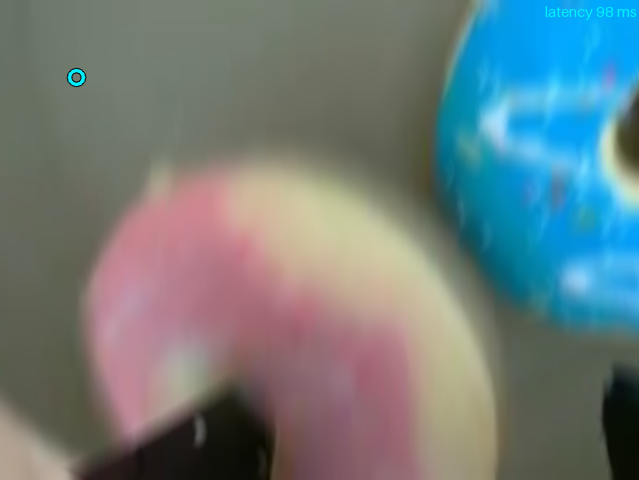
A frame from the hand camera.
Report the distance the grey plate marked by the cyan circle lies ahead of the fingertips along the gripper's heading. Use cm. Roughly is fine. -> 2 cm
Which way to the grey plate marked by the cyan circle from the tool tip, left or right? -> Left
